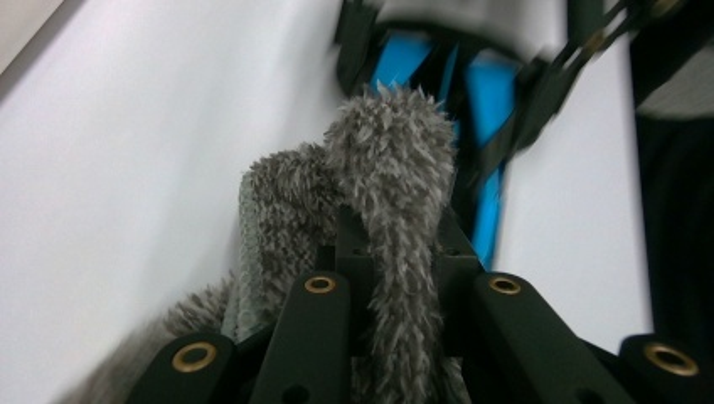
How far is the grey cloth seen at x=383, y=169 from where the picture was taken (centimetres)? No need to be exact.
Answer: Approximately 8 cm.
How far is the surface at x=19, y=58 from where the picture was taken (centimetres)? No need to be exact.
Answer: Approximately 16 cm.
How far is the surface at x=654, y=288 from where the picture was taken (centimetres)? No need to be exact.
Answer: Approximately 22 cm.
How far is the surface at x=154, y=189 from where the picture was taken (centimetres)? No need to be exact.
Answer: Approximately 15 cm.
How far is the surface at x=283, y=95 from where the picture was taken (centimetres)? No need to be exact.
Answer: Approximately 17 cm.
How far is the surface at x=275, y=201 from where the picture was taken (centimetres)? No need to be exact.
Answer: Approximately 10 cm.
